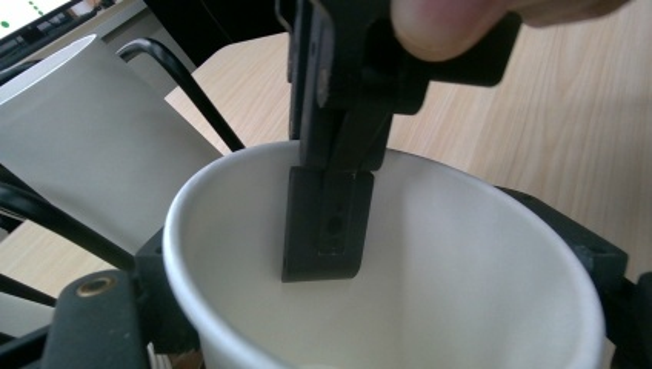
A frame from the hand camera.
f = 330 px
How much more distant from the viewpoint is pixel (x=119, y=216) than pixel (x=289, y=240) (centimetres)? Approximately 3.9 cm
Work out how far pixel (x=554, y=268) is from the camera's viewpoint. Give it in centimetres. Approximately 6.6 cm
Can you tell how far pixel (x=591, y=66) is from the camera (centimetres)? Approximately 21.7 cm
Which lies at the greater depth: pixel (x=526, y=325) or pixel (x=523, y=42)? Pixel (x=523, y=42)
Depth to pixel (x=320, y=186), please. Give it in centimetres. Approximately 8.4 cm
